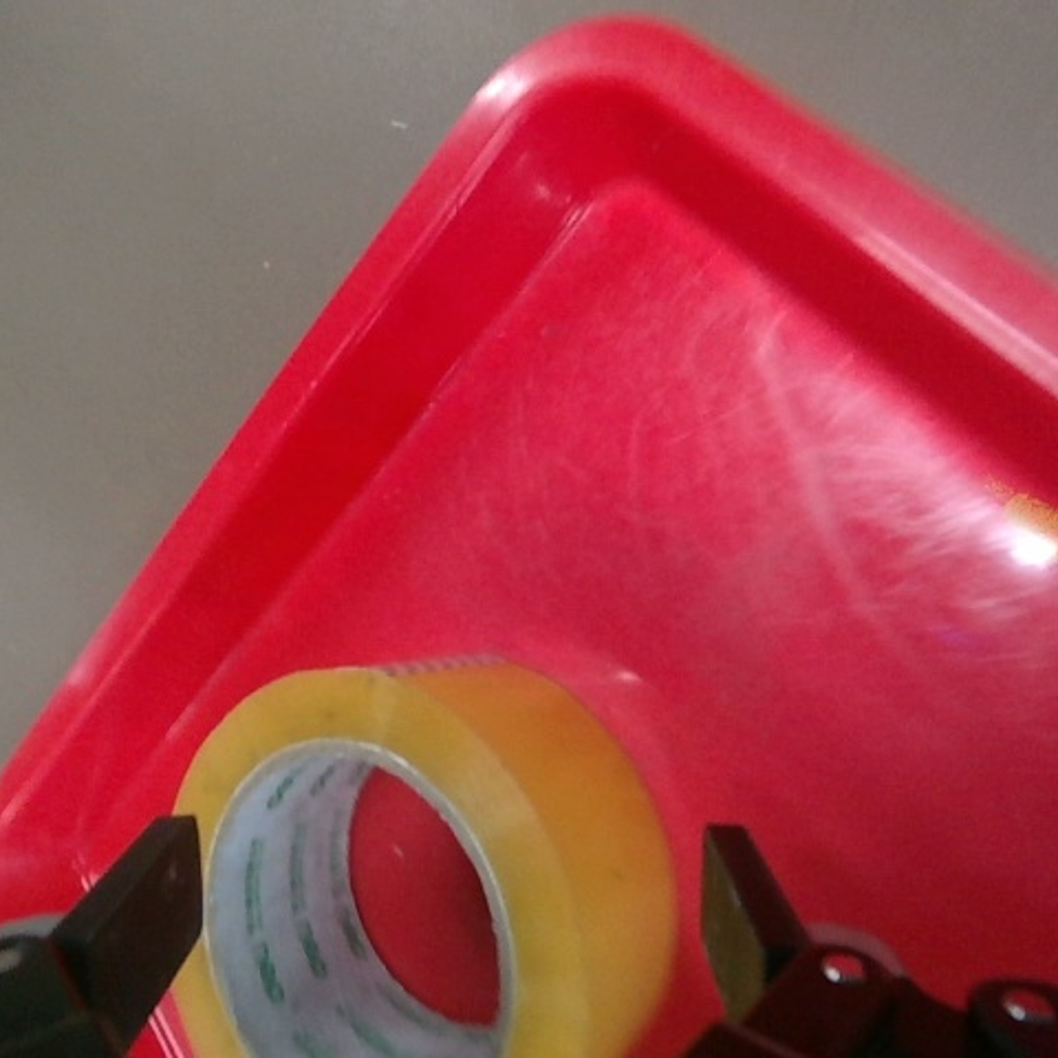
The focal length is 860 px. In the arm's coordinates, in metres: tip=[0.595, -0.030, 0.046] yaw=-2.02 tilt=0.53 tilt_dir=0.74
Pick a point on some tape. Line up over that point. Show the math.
Tape: at (549, 814)
Spot straight below the gripper: (467, 838)
Offset right in the picture ≈ 0.013 m
Offset up in the picture ≈ 0.004 m
Picture right, in the arm's axes = (cos(yaw), sin(yaw)) = (cos(-2.02), sin(-2.02)) = (-0.434, -0.901)
Picture up, in the arm's axes = (-sin(yaw), cos(yaw)) = (0.901, -0.434)
Move = offset right × picture right + offset up × picture up = 0.013 × (-0.434, -0.901) + 0.004 × (0.901, -0.434) = (-0.002, -0.013) m
Goal = tip + move = (0.595, -0.030) + (-0.002, -0.013) = (0.593, -0.043) m
Distance to move = √((-0.002)² + (-0.013)²) = 0.013 m
Already lined up (within 0.02 m)? 0.013 < 0.02, so yes
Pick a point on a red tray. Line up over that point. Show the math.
Red tray: at (673, 413)
Spot straight below the gripper: (467, 838)
Offset right in the picture ≈ 0.029 m
Offset up in the picture ≈ 0.090 m
Picture right, in the arm's axes = (cos(yaw), sin(yaw)) = (cos(-2.02), sin(-2.02)) = (-0.434, -0.901)
Picture up, in the arm's axes = (-sin(yaw), cos(yaw)) = (0.901, -0.434)
Move = offset right × picture right + offset up × picture up = 0.029 × (-0.434, -0.901) + 0.090 × (0.901, -0.434) = (0.069, -0.065) m
Goal = tip + move = (0.595, -0.030) + (0.069, -0.065) = (0.664, -0.095) m
Distance to move = √(0.069² + (-0.065)²) = 0.095 m
Already lined up (within 0.02 m)? 0.095 ≥ 0.02, so no
